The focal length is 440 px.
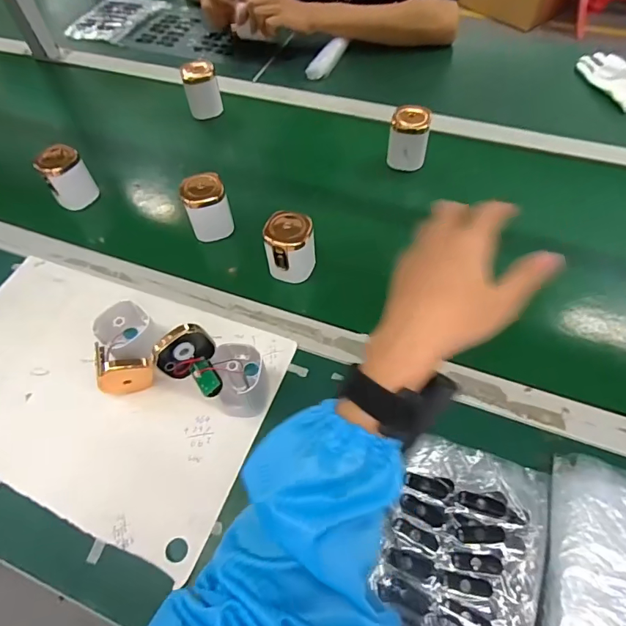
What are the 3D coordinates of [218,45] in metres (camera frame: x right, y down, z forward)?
(-0.194, -0.549, 0.910)

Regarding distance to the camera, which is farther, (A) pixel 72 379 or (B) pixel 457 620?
(A) pixel 72 379

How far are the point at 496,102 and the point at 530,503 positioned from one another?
738 mm

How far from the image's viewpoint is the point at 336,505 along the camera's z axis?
27.7cm

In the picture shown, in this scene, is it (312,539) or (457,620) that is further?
(457,620)

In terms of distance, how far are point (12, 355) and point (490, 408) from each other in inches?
21.01

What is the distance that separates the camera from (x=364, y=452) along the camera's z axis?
0.951ft

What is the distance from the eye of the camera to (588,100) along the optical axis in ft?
2.526

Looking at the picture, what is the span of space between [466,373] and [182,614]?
0.346 meters

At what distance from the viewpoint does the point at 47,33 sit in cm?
89.3

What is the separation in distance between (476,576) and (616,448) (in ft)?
0.636

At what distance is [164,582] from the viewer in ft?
1.267

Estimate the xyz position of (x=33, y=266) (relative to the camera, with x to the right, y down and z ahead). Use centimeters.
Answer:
(-38.1, -6.3, 60.3)

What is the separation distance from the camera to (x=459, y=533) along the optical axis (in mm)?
386

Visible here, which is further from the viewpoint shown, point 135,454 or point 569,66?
point 569,66

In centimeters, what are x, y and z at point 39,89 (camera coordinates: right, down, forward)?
(-55.2, -45.1, 89.6)

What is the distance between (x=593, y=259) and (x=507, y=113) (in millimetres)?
414

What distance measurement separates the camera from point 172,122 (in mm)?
805

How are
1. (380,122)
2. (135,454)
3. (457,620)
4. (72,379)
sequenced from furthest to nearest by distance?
1. (380,122)
2. (72,379)
3. (135,454)
4. (457,620)

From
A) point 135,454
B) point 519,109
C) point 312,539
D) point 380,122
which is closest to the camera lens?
point 312,539

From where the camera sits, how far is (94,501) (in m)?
0.429

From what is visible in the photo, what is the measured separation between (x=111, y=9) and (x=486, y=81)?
0.839 meters

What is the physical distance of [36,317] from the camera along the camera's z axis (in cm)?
54.2
